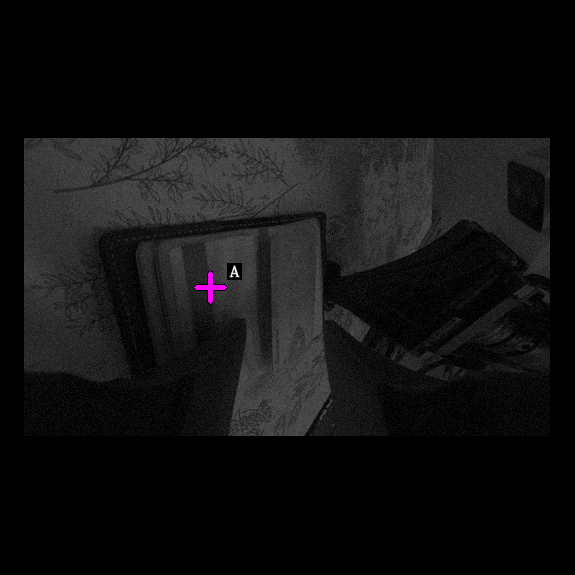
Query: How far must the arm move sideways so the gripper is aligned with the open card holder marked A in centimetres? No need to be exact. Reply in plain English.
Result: 4 cm left.
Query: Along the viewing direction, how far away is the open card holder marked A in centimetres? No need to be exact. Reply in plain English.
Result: I'd say 13 cm.
